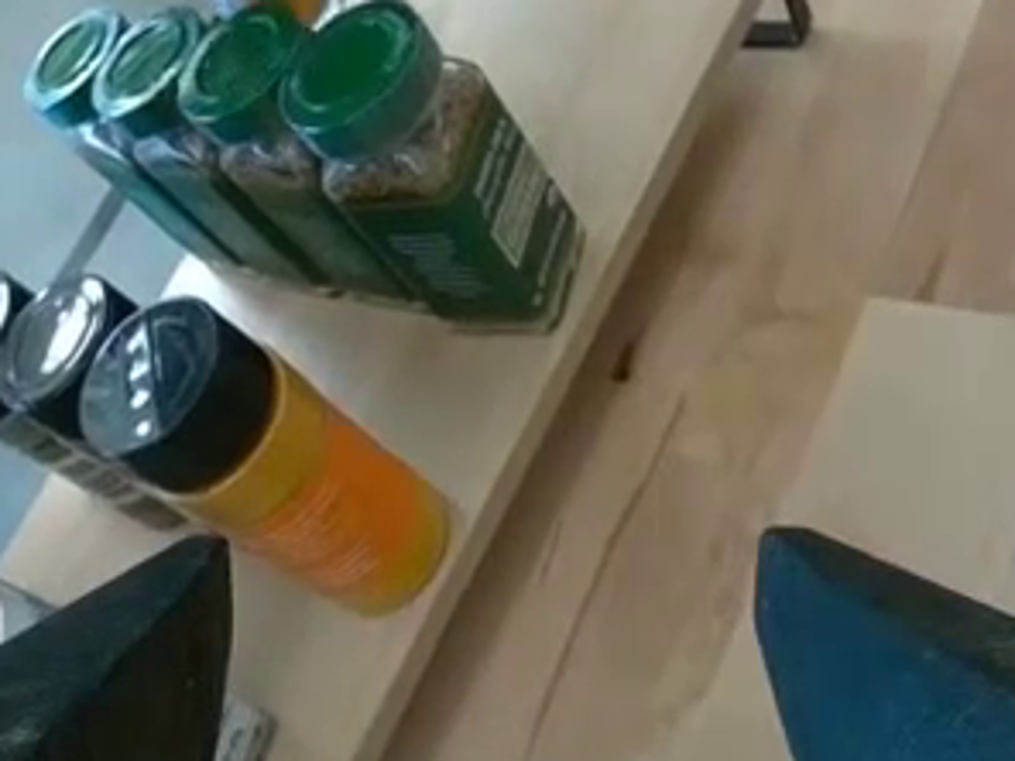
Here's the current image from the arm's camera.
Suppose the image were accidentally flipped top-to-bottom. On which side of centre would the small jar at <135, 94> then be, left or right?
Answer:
Left
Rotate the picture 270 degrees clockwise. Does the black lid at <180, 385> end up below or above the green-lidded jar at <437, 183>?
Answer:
Below
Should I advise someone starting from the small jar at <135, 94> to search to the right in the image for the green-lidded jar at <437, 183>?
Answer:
Yes
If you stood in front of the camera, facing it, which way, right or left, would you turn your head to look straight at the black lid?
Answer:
Right
